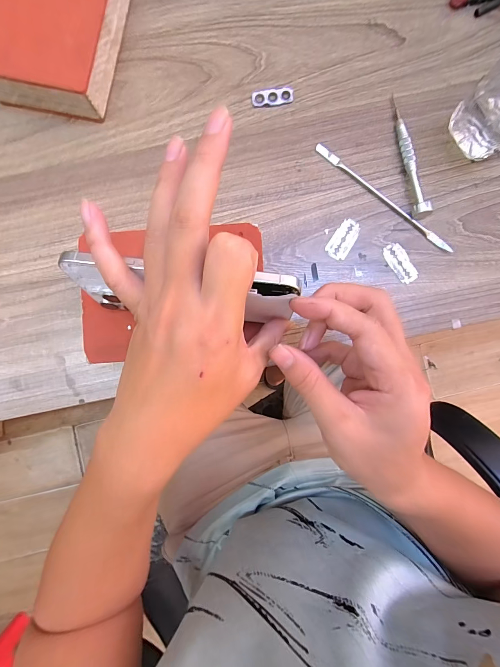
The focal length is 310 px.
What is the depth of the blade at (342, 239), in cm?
31.3
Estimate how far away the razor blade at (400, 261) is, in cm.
31.2
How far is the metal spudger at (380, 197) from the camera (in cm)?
31.3
